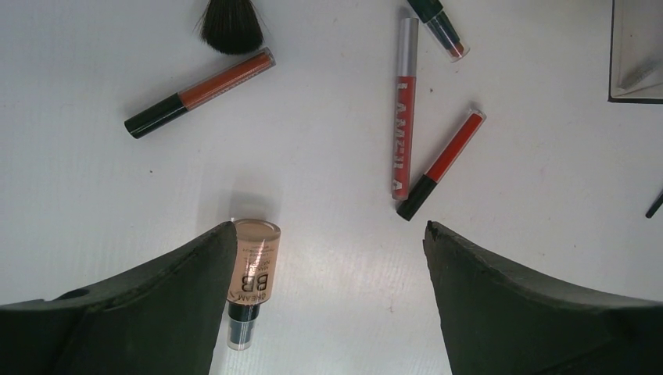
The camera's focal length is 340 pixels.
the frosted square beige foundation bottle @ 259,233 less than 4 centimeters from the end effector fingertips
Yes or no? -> no
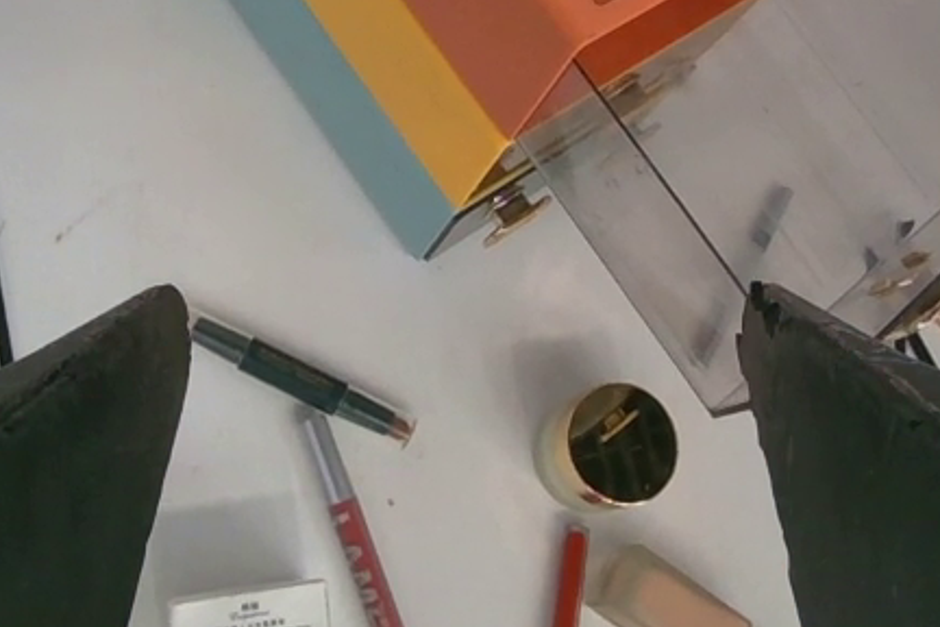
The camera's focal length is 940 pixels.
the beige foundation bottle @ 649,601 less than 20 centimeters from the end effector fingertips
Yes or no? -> no
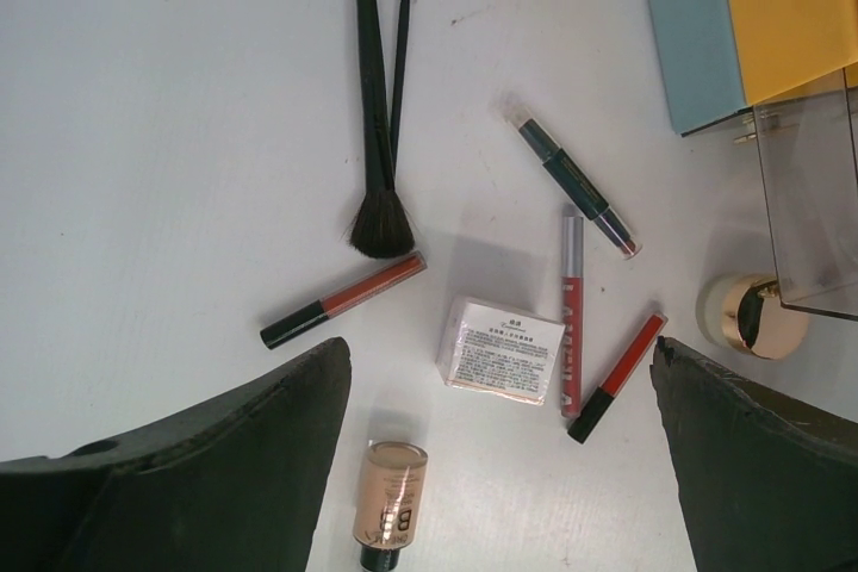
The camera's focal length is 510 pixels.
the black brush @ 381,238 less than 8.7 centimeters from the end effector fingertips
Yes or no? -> no
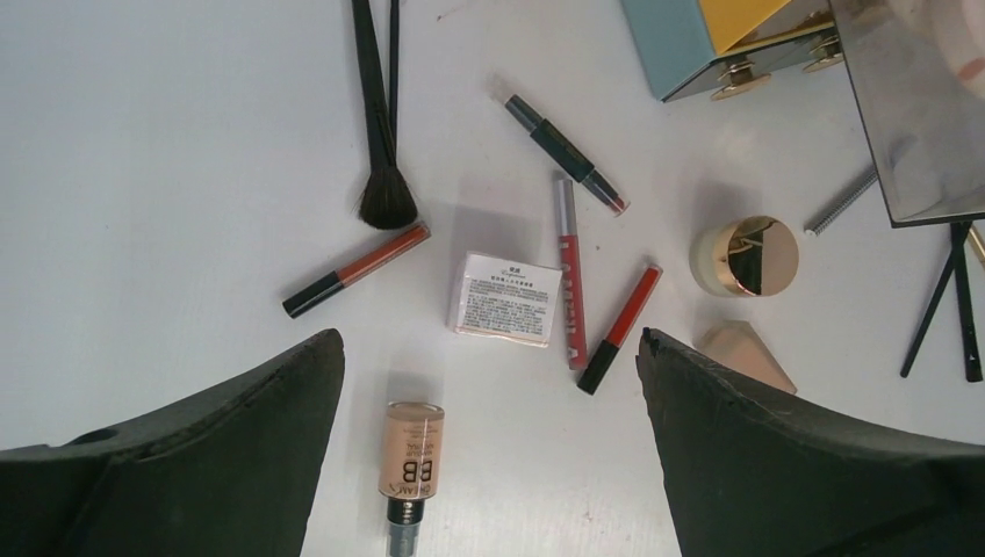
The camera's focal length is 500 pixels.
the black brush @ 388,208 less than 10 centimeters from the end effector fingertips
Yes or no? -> no
